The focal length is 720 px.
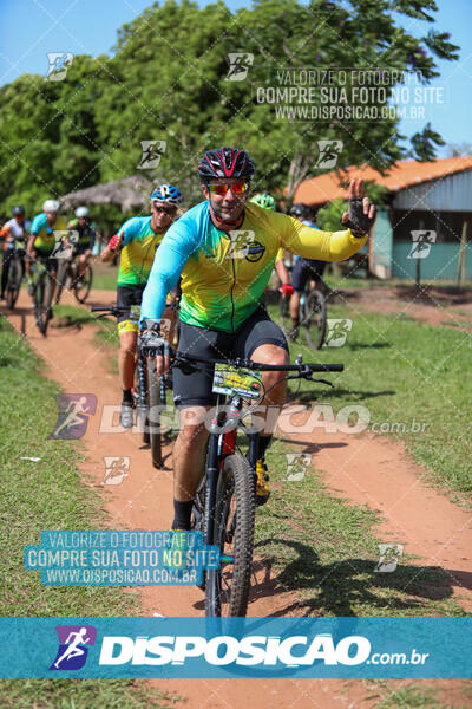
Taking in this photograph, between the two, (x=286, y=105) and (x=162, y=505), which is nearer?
(x=162, y=505)

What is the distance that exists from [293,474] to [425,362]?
224 inches

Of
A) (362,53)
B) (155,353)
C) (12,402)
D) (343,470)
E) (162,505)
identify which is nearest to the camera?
(155,353)

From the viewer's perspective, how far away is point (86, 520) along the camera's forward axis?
5.37 m

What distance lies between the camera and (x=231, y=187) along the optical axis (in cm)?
406

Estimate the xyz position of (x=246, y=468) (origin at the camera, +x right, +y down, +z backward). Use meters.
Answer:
(0.05, 0.57, -3.63)

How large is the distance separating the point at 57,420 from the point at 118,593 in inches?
167

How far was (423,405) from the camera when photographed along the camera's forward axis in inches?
358

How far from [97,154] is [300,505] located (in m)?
36.5

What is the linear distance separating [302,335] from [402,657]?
10.4m

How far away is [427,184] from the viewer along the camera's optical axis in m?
29.3

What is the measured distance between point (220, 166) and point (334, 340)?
30.1ft

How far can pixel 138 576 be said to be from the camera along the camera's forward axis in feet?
14.9

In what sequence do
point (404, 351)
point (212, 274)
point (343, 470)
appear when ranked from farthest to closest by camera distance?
point (404, 351) > point (343, 470) > point (212, 274)

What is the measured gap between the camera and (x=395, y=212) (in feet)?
96.4

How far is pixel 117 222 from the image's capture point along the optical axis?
113 ft

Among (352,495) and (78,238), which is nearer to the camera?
(352,495)

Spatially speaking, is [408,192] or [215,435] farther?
[408,192]

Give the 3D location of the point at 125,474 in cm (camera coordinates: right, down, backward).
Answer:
(-101, 110, -661)

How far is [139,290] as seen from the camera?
7695 millimetres

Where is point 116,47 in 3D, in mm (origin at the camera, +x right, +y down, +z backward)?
(-5891, -15061, -35469)

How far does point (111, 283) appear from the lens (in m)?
25.5

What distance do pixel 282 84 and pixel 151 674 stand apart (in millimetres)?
17113
